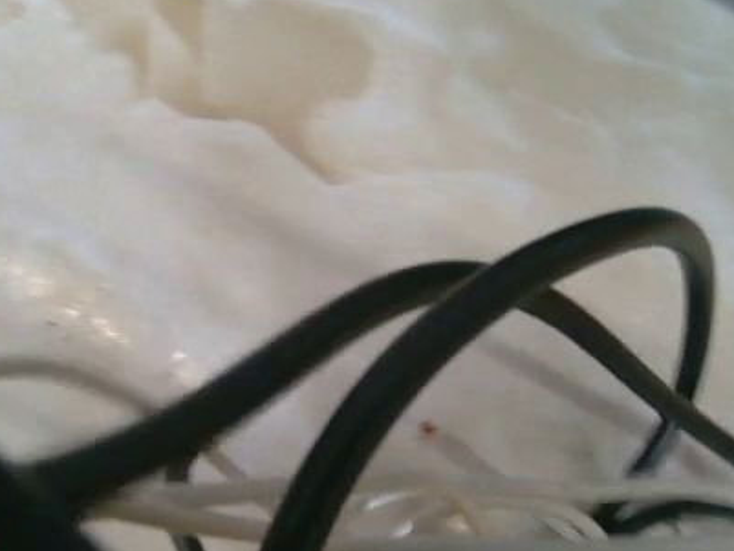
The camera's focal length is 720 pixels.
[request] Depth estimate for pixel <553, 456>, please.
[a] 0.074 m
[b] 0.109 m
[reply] b
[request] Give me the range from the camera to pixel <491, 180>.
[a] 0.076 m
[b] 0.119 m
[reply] b
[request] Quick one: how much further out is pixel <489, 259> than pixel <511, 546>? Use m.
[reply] 0.020 m.
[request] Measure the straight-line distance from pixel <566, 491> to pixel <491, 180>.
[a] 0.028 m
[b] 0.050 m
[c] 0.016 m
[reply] b
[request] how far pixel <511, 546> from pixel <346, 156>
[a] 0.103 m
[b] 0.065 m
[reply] b
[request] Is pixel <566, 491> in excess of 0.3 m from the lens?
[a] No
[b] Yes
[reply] a
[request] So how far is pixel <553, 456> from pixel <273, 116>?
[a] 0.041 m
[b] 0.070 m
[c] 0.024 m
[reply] b
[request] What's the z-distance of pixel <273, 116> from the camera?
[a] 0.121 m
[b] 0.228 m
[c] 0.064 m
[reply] a
